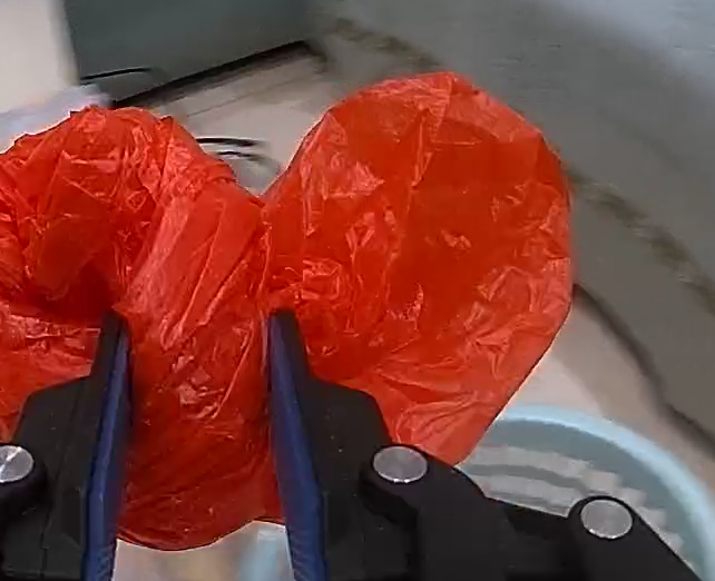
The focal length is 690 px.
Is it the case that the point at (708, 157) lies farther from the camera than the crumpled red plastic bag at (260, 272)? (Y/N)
Y
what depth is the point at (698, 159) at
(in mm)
588 millimetres
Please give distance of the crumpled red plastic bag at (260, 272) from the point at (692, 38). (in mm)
611 millimetres
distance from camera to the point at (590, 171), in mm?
750 millimetres
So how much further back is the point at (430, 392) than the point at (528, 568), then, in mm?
58 millimetres
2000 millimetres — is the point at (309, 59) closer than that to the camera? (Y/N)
Y
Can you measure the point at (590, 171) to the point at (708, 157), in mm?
186 millimetres
